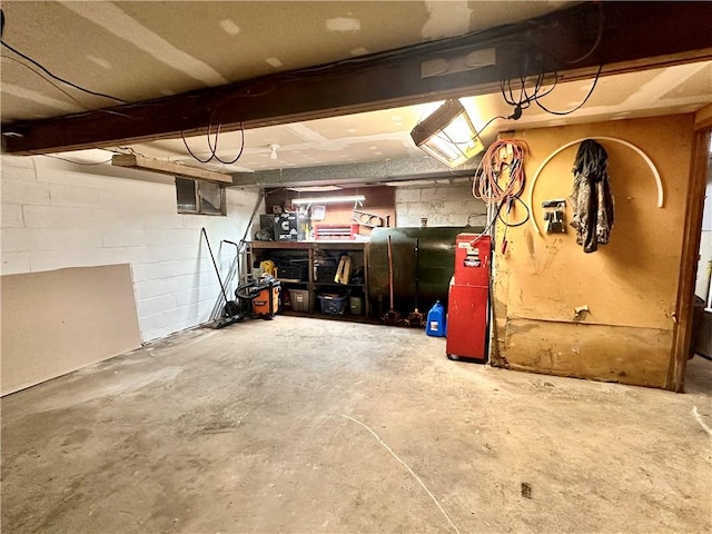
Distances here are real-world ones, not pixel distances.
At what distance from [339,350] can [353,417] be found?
136cm

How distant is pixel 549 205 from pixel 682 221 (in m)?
0.96

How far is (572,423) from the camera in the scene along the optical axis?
223 cm

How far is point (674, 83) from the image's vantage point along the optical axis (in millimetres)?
1950

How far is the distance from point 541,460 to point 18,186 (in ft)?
15.3

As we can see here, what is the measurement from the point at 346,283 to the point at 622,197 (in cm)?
348

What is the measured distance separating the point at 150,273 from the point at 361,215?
10.9ft

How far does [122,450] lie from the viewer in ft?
6.58

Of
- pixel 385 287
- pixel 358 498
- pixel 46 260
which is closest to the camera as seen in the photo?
pixel 358 498

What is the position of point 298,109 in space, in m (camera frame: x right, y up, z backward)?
(-0.32, 0.88, -1.76)

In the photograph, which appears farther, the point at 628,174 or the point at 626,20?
the point at 628,174

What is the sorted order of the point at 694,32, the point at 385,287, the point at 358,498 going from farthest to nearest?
1. the point at 385,287
2. the point at 358,498
3. the point at 694,32

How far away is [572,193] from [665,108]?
2.61 feet

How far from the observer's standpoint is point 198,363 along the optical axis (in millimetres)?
3336

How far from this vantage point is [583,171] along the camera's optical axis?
269 cm

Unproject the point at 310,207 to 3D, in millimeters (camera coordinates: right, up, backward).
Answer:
(-864, 1141, -6066)

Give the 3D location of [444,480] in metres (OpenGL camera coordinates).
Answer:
(0.48, -1.17, -1.73)

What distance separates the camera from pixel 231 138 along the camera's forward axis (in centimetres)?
304

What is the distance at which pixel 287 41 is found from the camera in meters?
1.45

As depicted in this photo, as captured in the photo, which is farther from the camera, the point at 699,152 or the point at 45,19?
the point at 699,152

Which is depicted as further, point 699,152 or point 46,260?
point 46,260

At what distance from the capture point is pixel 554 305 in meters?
2.95

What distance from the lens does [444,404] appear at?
2.49m
